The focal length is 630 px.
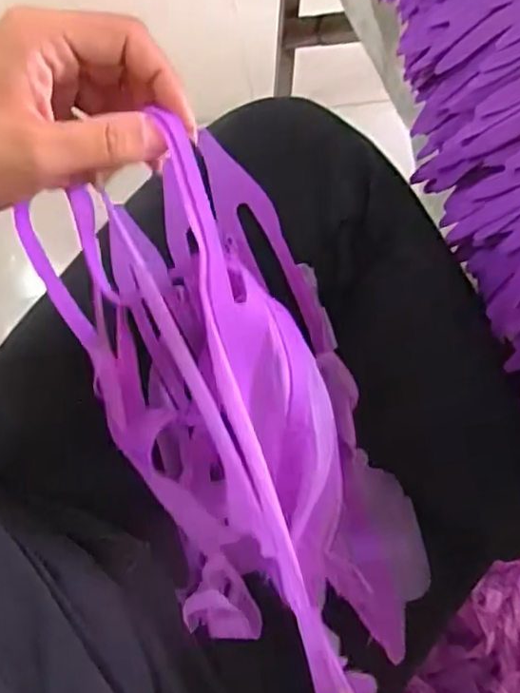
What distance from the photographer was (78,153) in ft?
0.869

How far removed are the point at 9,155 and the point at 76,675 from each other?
0.795ft

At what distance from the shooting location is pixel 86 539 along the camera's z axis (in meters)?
0.369

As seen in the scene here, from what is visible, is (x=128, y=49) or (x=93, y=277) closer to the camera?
(x=128, y=49)

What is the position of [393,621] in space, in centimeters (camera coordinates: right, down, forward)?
(9.0, 18.5, 41.1)

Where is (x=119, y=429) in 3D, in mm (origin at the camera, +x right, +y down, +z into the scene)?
(-84, 50, 368)

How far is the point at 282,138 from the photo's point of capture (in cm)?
45.4

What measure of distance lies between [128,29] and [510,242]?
244 mm

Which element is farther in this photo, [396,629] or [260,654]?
[260,654]

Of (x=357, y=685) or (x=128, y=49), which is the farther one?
(x=357, y=685)

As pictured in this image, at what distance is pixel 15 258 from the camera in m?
0.945

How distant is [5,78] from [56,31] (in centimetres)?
3.2

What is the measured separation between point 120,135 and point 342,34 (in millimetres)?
1210

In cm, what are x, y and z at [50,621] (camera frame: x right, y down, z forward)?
(-10.7, 14.1, 30.3)

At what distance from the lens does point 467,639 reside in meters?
0.724

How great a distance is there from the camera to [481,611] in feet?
2.448

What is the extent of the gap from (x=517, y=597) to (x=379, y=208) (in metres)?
0.595

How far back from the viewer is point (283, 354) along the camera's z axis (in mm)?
334

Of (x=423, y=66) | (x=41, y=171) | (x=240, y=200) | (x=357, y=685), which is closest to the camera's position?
(x=41, y=171)

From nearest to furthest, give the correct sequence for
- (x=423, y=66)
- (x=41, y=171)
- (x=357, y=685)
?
1. (x=41, y=171)
2. (x=357, y=685)
3. (x=423, y=66)

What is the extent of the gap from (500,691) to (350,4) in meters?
1.034

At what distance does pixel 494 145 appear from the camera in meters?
0.386

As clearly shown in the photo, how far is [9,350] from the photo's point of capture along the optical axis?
0.459 metres
